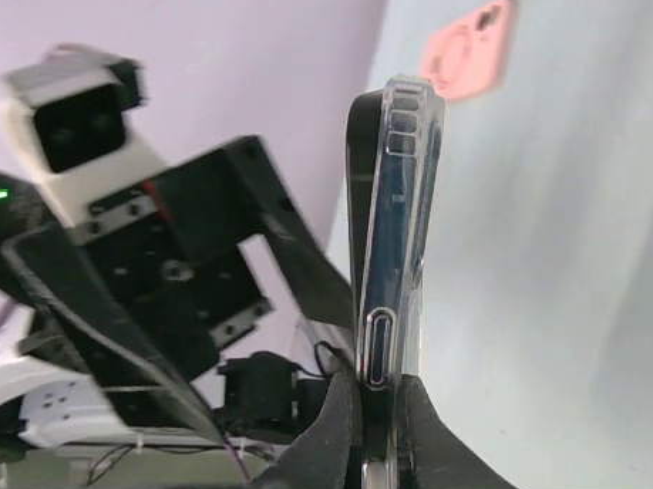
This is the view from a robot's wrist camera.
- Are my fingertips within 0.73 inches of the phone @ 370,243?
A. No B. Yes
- A.
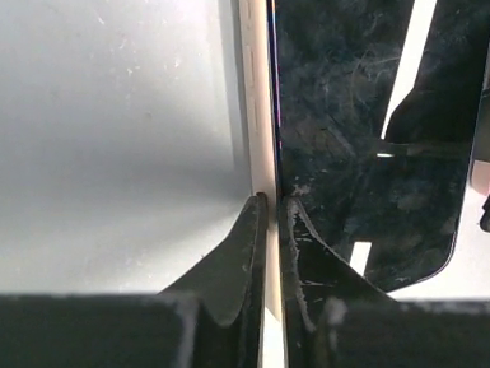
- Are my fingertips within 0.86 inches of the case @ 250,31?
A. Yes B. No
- B.
